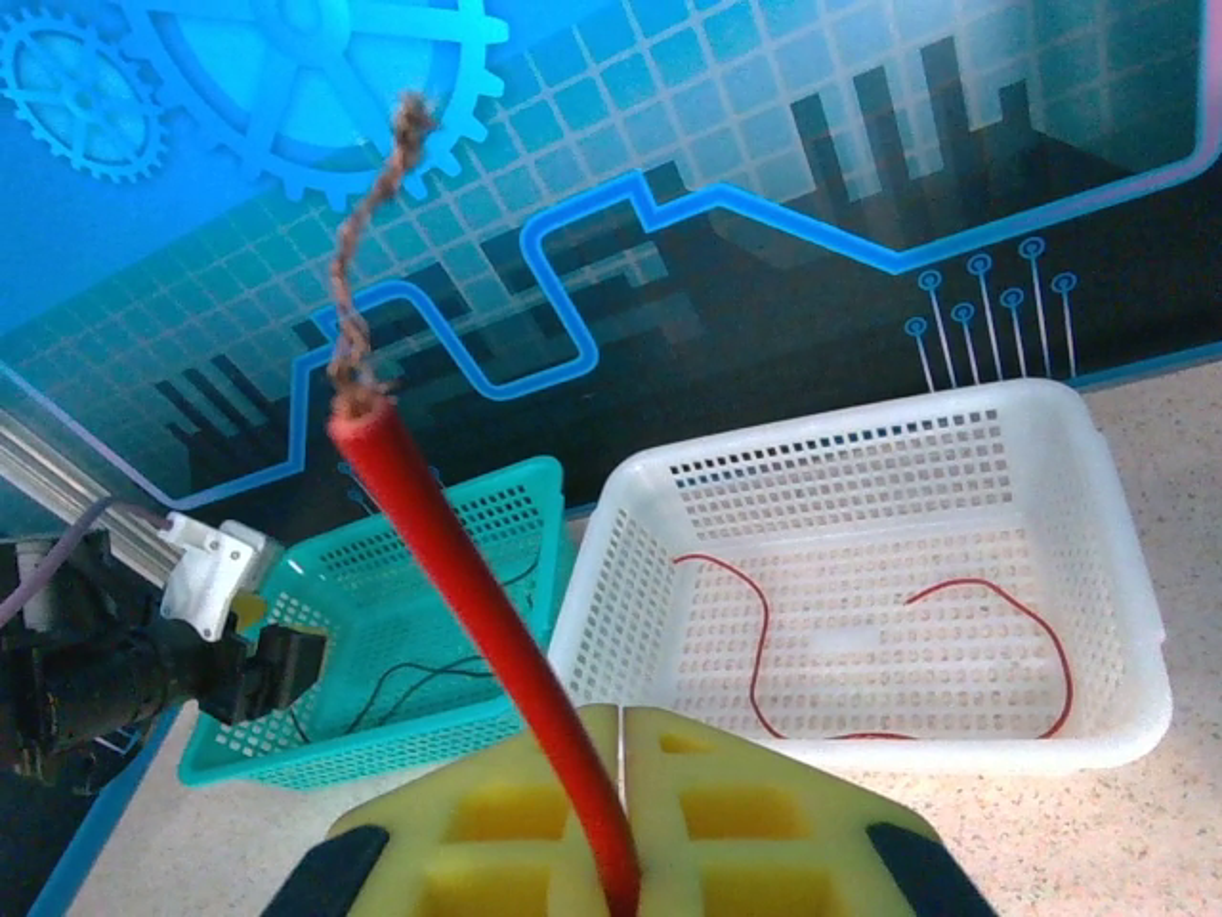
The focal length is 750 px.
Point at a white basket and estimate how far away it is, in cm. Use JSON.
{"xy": [860, 507], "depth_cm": 58.4}
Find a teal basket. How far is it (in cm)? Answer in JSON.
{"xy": [350, 583], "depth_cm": 80.1}
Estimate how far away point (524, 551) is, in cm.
74.7
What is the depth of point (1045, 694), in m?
0.451
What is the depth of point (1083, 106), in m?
0.486
